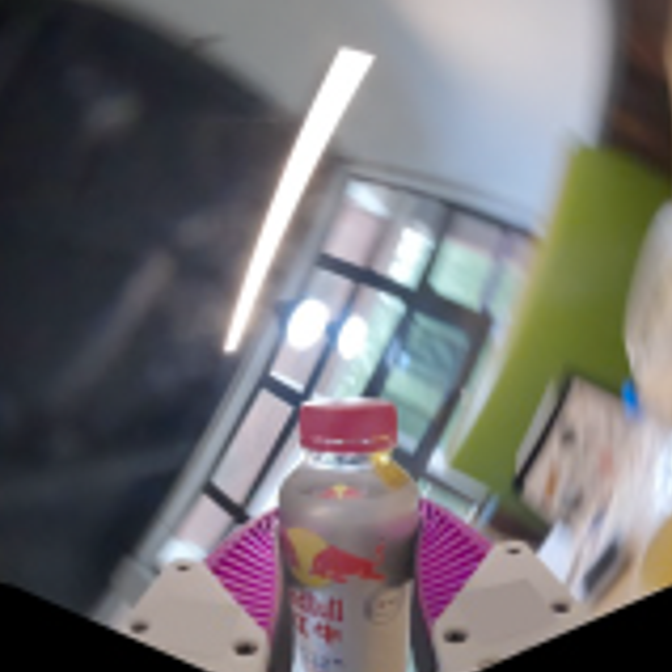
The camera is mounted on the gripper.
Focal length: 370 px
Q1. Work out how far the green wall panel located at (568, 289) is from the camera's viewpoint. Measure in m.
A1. About 1.105 m from the camera.

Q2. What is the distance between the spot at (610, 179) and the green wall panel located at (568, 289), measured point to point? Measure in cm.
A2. My estimate is 51.6 cm.

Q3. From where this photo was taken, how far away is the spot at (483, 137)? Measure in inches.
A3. 80.4 in from the camera.

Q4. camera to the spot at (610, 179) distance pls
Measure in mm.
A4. Looks like 1018 mm.

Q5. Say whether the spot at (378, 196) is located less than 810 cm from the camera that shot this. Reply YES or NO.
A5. YES

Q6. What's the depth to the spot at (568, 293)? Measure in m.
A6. Approximately 1.106 m.

